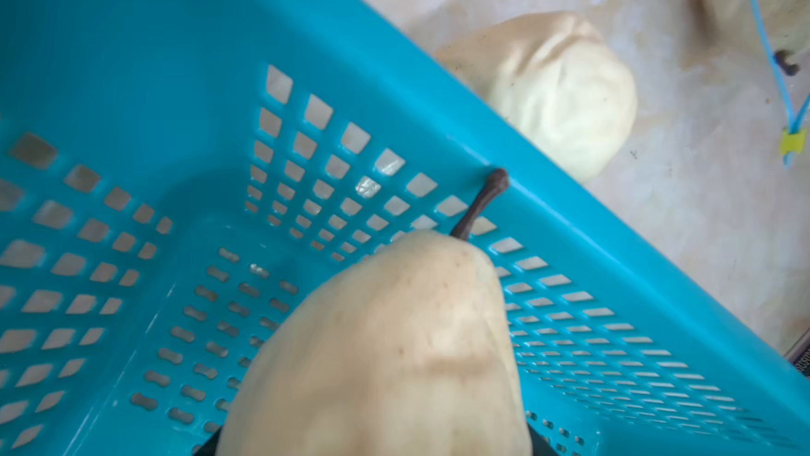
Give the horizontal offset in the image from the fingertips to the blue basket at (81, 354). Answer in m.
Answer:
0.117 to the left
